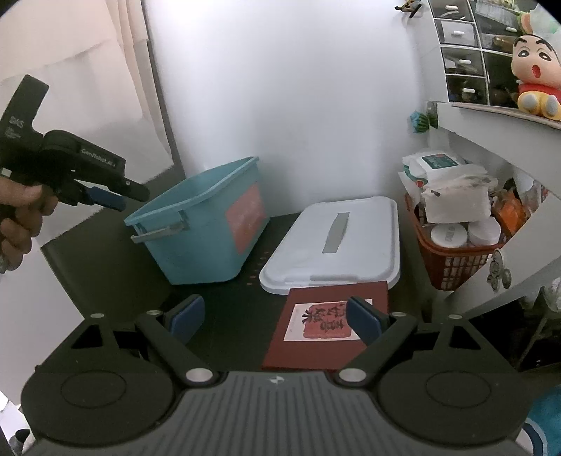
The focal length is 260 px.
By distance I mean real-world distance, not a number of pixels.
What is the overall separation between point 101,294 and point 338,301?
357mm

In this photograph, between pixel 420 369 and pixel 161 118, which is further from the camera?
pixel 161 118

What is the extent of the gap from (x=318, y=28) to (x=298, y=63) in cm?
9.4

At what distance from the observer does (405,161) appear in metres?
0.402

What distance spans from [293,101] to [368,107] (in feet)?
0.522

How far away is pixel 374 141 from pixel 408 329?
1.652 feet

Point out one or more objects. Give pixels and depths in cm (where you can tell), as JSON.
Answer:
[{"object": "plush doll", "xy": [536, 74]}, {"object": "dark red book", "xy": [326, 337], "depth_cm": 21.4}, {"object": "white shelf", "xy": [491, 130]}, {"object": "orange-red basket", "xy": [456, 260], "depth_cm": 27.1}, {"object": "white lid", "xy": [340, 242], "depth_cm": 39.4}]

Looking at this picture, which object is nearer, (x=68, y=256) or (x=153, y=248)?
(x=68, y=256)

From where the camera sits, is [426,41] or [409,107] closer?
[426,41]

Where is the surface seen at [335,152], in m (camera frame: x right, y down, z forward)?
(0.127, -0.182, 0.533)

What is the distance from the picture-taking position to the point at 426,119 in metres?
0.399

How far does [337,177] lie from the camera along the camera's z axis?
55.7cm

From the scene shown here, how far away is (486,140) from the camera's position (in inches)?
6.75

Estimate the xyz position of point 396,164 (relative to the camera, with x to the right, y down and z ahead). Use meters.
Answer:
(0.255, -0.154, 0.497)

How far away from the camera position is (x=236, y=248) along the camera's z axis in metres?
0.429

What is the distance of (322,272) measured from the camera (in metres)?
0.339

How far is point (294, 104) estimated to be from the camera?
1.658ft

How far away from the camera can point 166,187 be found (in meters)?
0.562
